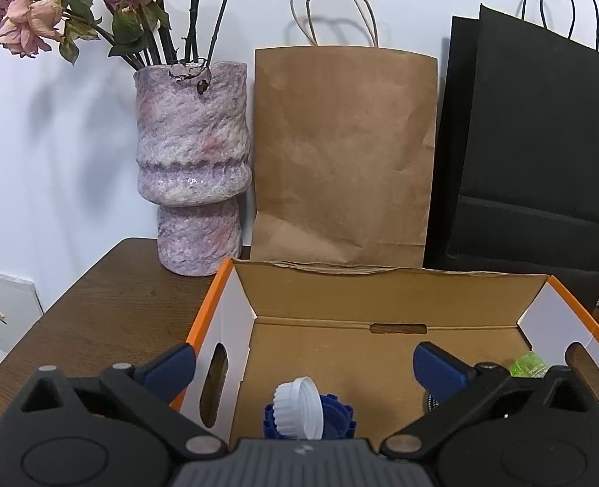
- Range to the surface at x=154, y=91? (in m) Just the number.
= 0.291
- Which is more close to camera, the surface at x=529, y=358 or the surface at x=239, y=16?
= surface at x=529, y=358
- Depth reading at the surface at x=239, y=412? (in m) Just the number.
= 0.230
